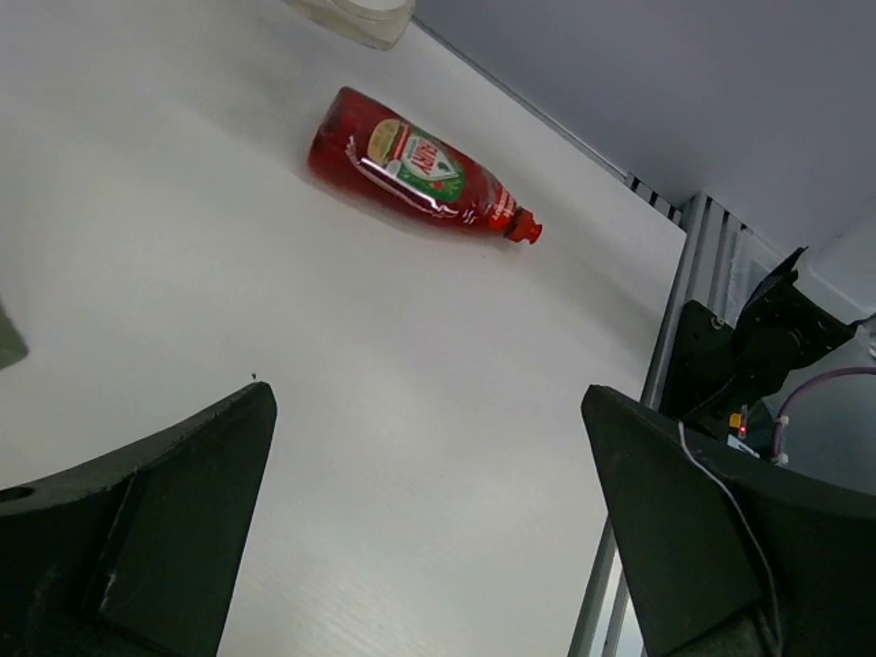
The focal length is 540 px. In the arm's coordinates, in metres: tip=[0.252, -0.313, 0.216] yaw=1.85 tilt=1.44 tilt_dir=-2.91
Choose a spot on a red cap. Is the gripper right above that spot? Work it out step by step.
Red cap: at (524, 229)
Where the gripper would land: (298, 539)
Offset right in the picture ≈ 0.150 m
Offset up in the picture ≈ 0.266 m
Picture right, in the arm's axes = (cos(yaw), sin(yaw)) = (cos(1.85), sin(1.85)) = (-0.276, 0.961)
Picture up, in the arm's axes = (-sin(yaw), cos(yaw)) = (-0.961, -0.276)
Move = offset right × picture right + offset up × picture up = 0.150 × (-0.276, 0.961) + 0.266 × (-0.961, -0.276) = (-0.297, 0.071) m
New position = tip + move = (0.252, -0.313) + (-0.297, 0.071) = (-0.045, -0.242) m
Length of the move = √((-0.297)² + 0.071²) = 0.305 m
Lined up (within 0.02 m)? 0.305 ≥ 0.02, so no
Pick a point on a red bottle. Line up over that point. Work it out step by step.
Red bottle: at (370, 151)
Where the gripper would land: (298, 539)
Offset right in the picture ≈ 0.003 m
Offset up in the picture ≈ 0.280 m
Picture right, in the arm's axes = (cos(yaw), sin(yaw)) = (cos(1.85), sin(1.85)) = (-0.276, 0.961)
Picture up, in the arm's axes = (-sin(yaw), cos(yaw)) = (-0.961, -0.276)
Move = offset right × picture right + offset up × picture up = 0.003 × (-0.276, 0.961) + 0.280 × (-0.961, -0.276) = (-0.270, -0.074) m
New position = tip + move = (0.252, -0.313) + (-0.270, -0.074) = (-0.018, -0.387) m
Length of the move = √((-0.270)² + (-0.074)²) = 0.280 m
Lined up before moving (within 0.02 m)? 0.280 ≥ 0.02, so no
